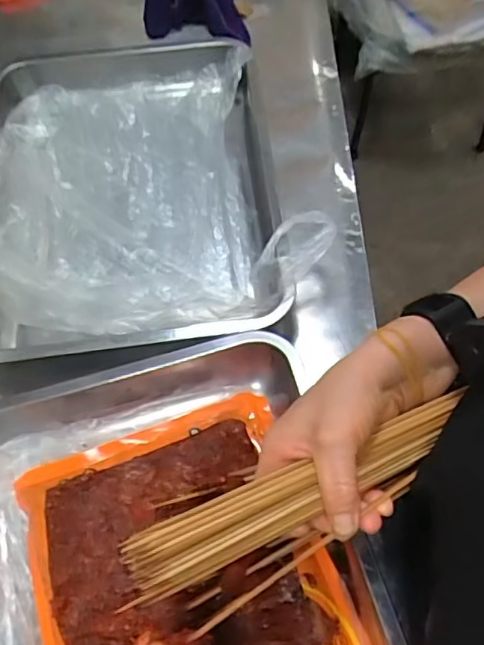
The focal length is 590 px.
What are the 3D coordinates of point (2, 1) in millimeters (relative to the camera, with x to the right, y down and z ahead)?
(-313, -423, 816)

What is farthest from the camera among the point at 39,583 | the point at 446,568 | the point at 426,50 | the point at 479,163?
the point at 479,163

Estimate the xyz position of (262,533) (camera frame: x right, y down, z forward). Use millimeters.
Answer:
(12, 120, 327)

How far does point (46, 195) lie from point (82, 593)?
382 mm

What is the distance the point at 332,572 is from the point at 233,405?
15.5 centimetres

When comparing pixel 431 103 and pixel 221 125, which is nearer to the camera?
pixel 221 125

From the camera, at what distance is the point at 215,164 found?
0.610m

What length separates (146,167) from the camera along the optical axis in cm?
63.0

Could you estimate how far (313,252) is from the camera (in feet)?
1.652

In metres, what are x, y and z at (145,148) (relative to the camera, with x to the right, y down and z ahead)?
(-0.102, -0.185, 0.643)

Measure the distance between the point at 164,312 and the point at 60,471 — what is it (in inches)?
6.08

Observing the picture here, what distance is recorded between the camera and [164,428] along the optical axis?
48.3cm

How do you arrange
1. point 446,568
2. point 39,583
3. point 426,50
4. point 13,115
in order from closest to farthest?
point 446,568
point 39,583
point 13,115
point 426,50

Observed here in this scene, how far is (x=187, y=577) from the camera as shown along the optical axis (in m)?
0.319

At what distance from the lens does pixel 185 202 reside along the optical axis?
0.602 metres

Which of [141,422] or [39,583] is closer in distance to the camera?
[39,583]

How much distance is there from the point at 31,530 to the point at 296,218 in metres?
0.333

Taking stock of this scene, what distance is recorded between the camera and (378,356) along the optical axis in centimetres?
35.7

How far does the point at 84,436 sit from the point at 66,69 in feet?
1.416

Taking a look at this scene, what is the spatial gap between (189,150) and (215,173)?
55mm

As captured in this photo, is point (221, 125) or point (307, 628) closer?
point (307, 628)

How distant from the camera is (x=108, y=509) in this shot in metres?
0.434

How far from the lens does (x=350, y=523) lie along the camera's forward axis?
324mm
